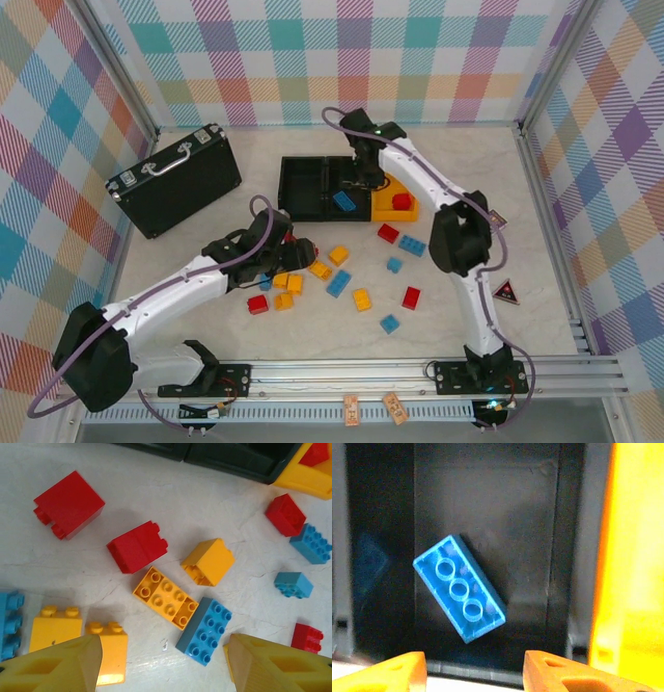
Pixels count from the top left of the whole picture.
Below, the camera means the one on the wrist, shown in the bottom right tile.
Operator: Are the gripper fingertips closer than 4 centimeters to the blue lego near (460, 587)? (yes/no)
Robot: No.
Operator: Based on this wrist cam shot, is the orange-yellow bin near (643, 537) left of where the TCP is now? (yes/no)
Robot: No.
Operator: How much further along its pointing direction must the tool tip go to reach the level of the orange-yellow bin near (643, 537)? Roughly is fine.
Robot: 4 inches.
